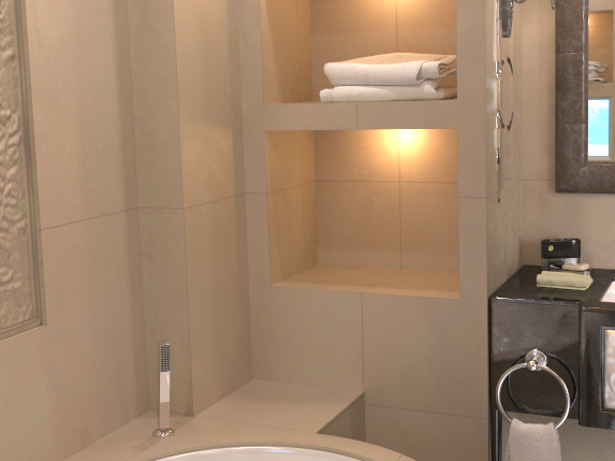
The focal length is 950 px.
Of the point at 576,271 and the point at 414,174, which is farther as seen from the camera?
the point at 414,174

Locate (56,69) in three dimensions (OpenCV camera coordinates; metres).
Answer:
(-0.63, -0.40, 2.35)

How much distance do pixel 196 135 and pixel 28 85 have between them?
56cm

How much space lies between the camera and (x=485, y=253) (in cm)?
269

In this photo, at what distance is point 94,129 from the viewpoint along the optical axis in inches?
98.6

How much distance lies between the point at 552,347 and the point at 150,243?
116 centimetres

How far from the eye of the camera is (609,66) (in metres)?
2.94

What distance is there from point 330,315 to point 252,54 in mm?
832

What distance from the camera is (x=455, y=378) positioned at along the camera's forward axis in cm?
279

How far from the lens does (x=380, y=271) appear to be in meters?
3.18

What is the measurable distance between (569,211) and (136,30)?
1.47m

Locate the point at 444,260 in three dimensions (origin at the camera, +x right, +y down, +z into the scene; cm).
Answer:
(45, 10, 314)

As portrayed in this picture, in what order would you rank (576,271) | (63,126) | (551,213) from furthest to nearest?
(551,213) > (576,271) > (63,126)

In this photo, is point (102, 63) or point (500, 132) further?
point (500, 132)

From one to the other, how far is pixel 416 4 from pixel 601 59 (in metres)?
0.60

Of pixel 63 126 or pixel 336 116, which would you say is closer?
pixel 63 126

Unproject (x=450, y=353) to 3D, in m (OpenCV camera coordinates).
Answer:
(0.41, 0.35, 2.78)

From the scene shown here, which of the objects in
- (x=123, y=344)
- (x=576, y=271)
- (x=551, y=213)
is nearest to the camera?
(x=123, y=344)

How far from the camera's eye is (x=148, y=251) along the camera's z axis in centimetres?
271

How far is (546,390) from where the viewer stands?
8.81ft

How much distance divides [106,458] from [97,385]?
0.21 metres

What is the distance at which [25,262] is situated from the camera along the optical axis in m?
2.31

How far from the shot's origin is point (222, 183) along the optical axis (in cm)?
284
